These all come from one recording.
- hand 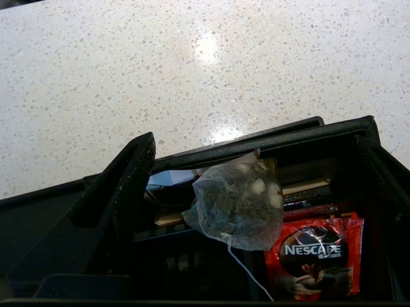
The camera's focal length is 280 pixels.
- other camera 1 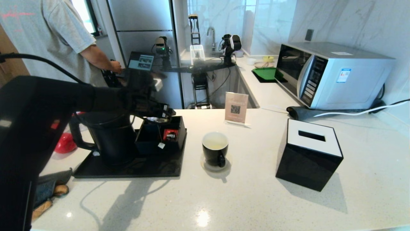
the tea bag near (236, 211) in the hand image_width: 4.7 cm.
